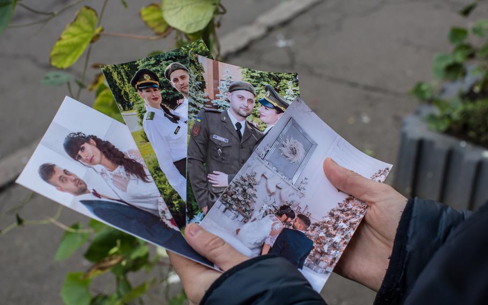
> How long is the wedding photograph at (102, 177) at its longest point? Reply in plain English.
Estimated 15 centimetres.
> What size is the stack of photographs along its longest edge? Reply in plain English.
25 centimetres or so.
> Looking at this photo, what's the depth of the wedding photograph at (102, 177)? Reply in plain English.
Roughly 49 centimetres from the viewpoint.
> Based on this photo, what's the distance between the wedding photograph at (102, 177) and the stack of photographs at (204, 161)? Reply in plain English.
Estimated: 7 centimetres.
